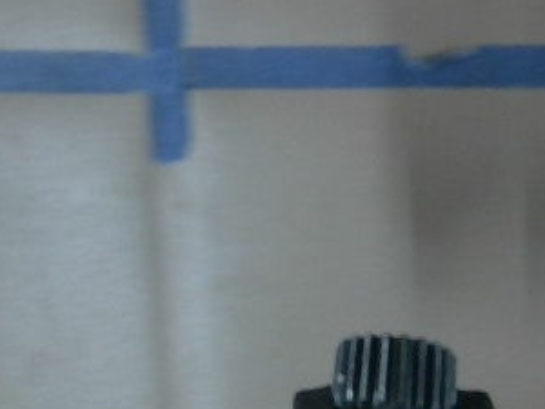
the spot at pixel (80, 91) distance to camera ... 8 inches
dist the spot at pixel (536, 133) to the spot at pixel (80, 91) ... 4 inches
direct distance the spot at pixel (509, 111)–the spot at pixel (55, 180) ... 4 inches
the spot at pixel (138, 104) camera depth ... 8 inches
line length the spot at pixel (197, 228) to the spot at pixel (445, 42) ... 3 inches
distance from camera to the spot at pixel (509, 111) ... 8 inches
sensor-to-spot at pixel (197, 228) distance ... 8 inches
